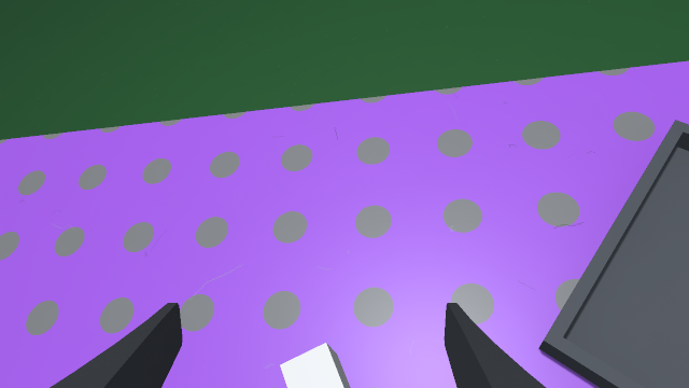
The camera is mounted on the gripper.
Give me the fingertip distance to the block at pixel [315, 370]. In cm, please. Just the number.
6.2
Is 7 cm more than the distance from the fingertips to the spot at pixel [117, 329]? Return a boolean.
false
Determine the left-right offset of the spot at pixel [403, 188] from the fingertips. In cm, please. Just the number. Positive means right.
4.1
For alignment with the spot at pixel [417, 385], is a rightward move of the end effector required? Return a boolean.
true
